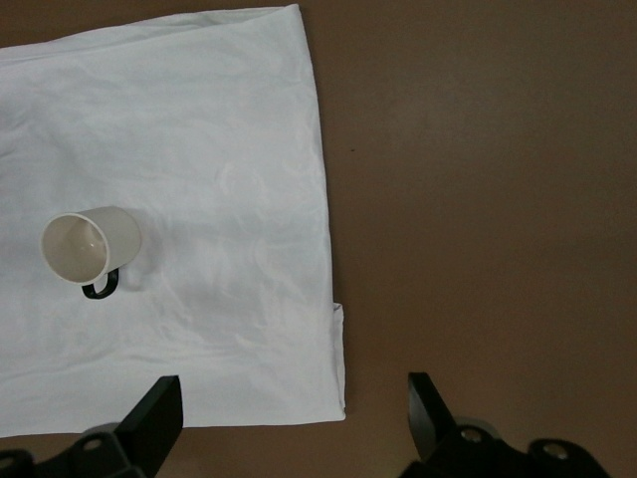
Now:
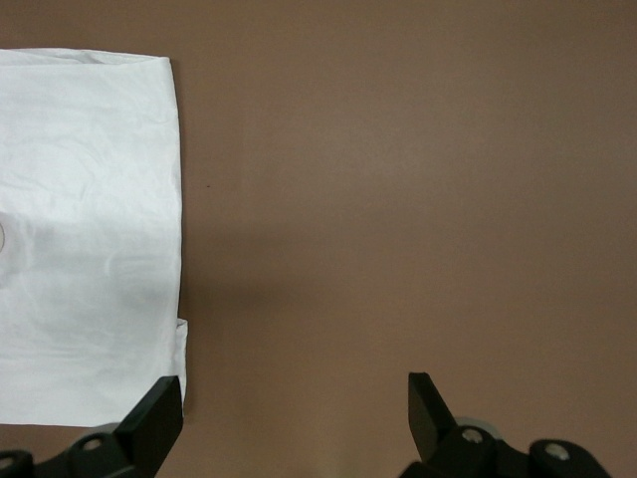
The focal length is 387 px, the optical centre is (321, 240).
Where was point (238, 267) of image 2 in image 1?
[394, 238]
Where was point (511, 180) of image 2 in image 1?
out of view
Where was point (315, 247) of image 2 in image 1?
[481, 205]
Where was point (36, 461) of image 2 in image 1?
on the gripper
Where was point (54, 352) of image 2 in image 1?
[205, 351]
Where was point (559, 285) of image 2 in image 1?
out of view
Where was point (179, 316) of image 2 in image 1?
[334, 299]
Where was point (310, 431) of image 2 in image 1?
[484, 410]
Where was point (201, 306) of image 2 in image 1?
[356, 286]
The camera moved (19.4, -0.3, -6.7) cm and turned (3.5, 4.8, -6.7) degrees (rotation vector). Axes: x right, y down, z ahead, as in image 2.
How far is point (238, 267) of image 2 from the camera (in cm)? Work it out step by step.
In image 1: (394, 238)
Lens distortion: small
With the camera's turn undone = (394, 238) rotated by (-3.5, -4.8, 6.7) degrees = (359, 268)
Parallax in x = 359 - 238 = 121 px
Pixels from centre = 359 - 321 = 38 px
Depth = (focal length * move right - pixels from centre * move ahead) / parallax = (387 * 19.4 - 38 * (-6.7)) / 121 = (7507.8 - (-254.6)) / 121 = 7762.4 / 121 = 64.2 cm
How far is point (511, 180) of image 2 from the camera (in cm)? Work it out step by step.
In image 1: out of view, so can't triangulate
Estimated depth ~ 62.5 cm
